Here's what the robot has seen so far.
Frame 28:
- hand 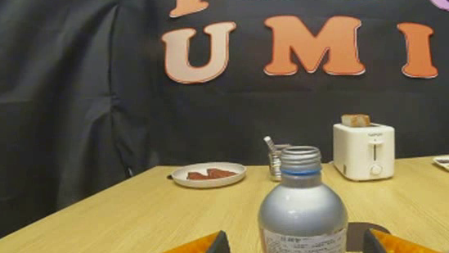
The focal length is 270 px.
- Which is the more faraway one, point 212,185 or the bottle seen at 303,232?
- Farther: point 212,185
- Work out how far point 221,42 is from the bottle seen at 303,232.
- Straight line: 76.4 cm.
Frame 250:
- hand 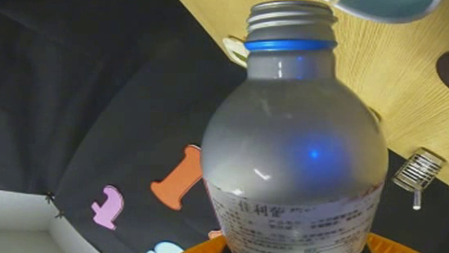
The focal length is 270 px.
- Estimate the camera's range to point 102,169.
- Its depth is about 75.0 cm.
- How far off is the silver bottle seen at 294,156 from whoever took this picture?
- Roughly 7.0 cm.
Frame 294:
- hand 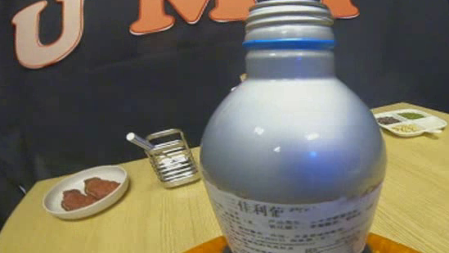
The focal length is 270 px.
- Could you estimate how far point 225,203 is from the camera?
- 8.4 cm.
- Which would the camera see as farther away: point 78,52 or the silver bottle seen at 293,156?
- Point 78,52, it's more distant.
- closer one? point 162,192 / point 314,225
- Point 314,225 is closer.
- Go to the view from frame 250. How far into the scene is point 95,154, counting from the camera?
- Looks like 75.8 cm.
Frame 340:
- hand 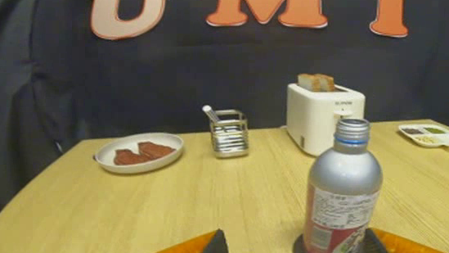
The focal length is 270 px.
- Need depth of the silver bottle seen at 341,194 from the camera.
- It's 18.2 cm away.
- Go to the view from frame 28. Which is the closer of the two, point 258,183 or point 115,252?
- Point 115,252 is in front.
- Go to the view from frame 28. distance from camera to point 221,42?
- 81.1 cm, roughly.
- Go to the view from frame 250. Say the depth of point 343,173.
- Its depth is about 6.9 cm.
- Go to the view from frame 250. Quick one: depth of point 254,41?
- It's about 8.0 cm away.
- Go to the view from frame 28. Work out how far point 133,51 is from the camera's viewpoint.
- Maybe 87.6 cm.
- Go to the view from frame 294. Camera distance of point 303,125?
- It's 7.0 cm away.
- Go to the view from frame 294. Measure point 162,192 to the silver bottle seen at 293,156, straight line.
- Roughly 37.9 cm.
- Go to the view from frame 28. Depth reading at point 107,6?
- Close to 85.7 cm.
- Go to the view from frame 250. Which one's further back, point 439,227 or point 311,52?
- I'd go with point 439,227.
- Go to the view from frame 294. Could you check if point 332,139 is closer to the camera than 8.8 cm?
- Yes.
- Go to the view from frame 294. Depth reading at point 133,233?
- Maybe 32.0 cm.
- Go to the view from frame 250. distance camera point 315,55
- Roughly 7.6 cm from the viewpoint.
